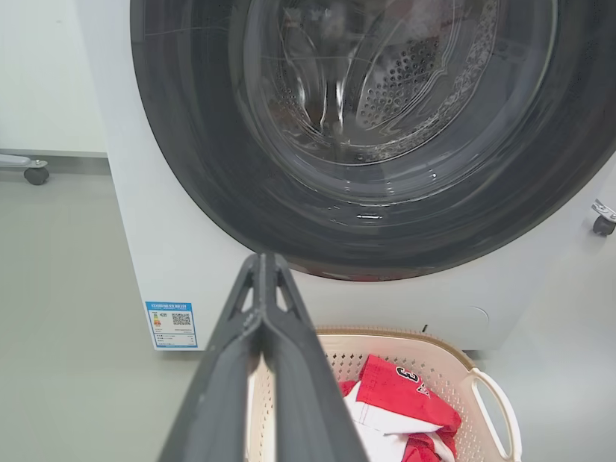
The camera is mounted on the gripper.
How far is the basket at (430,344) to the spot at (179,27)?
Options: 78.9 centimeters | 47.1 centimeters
47.1 centimeters
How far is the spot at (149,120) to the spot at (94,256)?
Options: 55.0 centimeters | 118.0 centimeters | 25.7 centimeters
55.0 centimeters
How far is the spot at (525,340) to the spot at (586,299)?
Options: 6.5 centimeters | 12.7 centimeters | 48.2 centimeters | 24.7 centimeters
24.7 centimeters
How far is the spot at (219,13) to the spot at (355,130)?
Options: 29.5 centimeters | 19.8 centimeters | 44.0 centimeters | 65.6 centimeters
19.8 centimeters
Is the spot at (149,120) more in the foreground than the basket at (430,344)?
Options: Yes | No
Yes
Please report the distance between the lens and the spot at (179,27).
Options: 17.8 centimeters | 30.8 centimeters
30.8 centimeters
